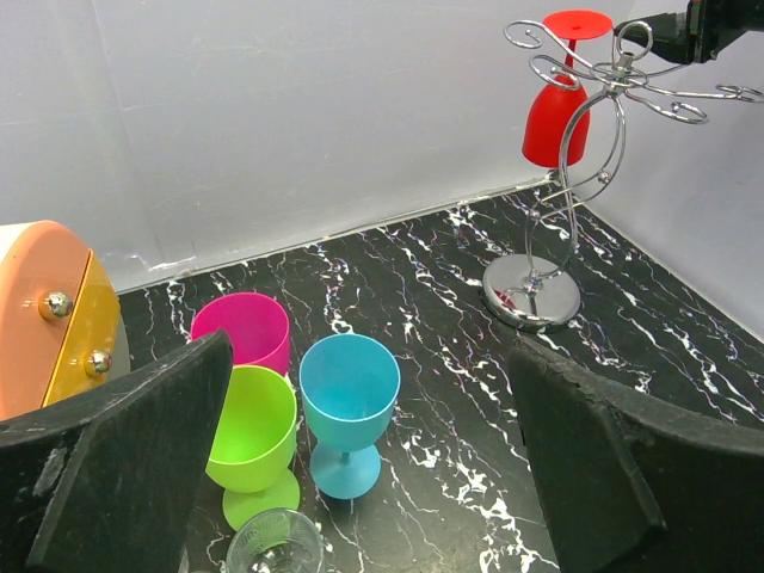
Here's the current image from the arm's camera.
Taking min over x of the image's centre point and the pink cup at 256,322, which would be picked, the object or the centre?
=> The object
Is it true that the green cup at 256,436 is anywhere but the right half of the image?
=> Yes
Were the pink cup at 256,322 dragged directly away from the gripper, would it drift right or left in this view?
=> Left
